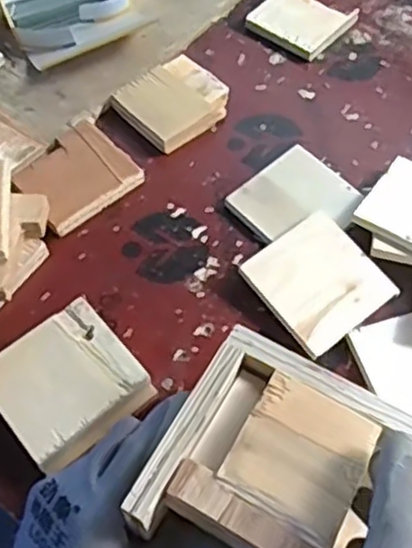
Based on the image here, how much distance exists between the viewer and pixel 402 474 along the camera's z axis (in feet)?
1.202

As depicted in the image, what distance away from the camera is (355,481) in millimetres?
400

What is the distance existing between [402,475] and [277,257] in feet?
0.726

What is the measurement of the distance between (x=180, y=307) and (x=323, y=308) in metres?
0.110

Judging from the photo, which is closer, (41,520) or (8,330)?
(41,520)

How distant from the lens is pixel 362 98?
66.5 centimetres

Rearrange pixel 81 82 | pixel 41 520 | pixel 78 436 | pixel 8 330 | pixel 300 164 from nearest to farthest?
pixel 41 520, pixel 78 436, pixel 8 330, pixel 300 164, pixel 81 82

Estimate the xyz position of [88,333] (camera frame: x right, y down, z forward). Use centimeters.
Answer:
(-8.3, 4.1, 51.4)

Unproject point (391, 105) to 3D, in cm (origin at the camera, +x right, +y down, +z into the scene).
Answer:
(17.7, -16.1, 66.1)

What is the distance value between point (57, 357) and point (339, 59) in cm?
40.5

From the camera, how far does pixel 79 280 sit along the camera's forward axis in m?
0.573

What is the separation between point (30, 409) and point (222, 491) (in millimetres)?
159

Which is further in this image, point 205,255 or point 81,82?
point 81,82

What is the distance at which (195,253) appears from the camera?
22.89 inches

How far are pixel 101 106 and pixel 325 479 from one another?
0.411 metres

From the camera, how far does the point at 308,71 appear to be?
2.246 ft

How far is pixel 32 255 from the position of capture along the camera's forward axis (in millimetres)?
562

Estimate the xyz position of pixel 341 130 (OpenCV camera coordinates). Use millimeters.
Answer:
(126, -133, 646)

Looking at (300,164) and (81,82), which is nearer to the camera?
(300,164)

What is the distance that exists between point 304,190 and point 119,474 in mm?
290

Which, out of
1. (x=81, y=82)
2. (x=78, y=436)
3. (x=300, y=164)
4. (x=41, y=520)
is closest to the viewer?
(x=41, y=520)

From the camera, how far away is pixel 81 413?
486 mm

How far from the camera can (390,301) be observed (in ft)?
1.803
